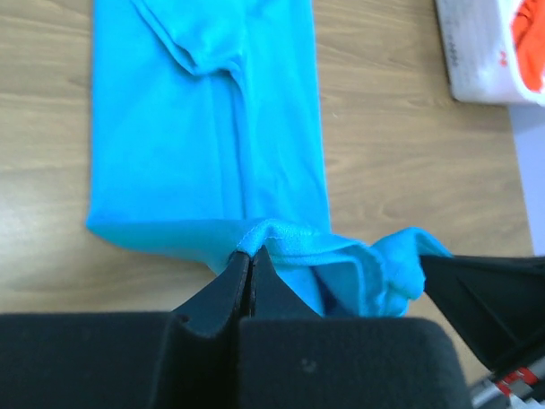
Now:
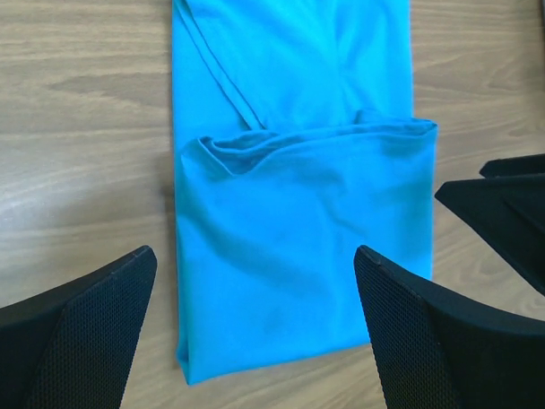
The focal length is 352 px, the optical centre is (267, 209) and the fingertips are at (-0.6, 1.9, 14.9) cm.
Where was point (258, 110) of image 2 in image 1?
[171, 31]
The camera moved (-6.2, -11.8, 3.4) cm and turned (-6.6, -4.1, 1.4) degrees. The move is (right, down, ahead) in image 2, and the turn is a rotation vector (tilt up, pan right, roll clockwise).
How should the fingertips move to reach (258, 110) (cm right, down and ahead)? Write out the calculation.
In image 1: (171, 31)
Lens distortion: small
With the camera's turn undone = (171, 31) rotated by (6.6, 4.1, -1.4) degrees = (187, -17)
Shift in y = -17 - 110 = -127 px
Pixels from centre = -17 - 209 = -226 px
Depth = (focal length · move down - pixels from centre · move ahead) / shift = (352 · (-11.8) - (-226) · 3.4) / (-127) = (-4153.6 - (-768.4)) / (-127) = -3385.2 / (-127) = 26.7 cm
Right of the camera = (x - centre x) · depth / focal length = (258 - 267) · 26.7 / 352 = -0.7 cm
Down from the camera = (y - centre y) · depth / focal length = (110 - 209) · 26.7 / 352 = -7.5 cm
Offset = (right, down, depth) - fingertips = (-0.7, -7.5, 26.7) - (-0.6, 1.9, 14.9) = (-0.1, -9.4, 11.8) cm
Between the fingers? no
